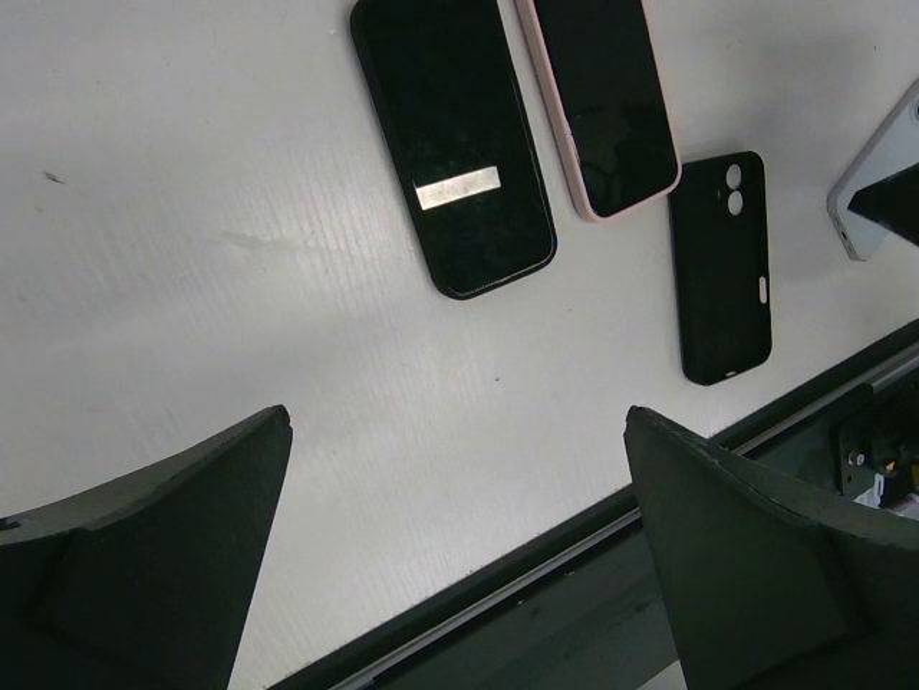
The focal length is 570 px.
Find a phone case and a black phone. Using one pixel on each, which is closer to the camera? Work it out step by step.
Phone case: pixel (720, 245), depth ≈ 38.0 cm
Black phone: pixel (435, 56), depth ≈ 27.0 cm
Comparison: 27.0 < 38.0
Closer: black phone
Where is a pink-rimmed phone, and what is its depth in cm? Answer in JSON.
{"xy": [592, 49], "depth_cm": 30.3}
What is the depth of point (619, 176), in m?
0.326
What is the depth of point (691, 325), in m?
0.378
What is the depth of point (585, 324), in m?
0.348
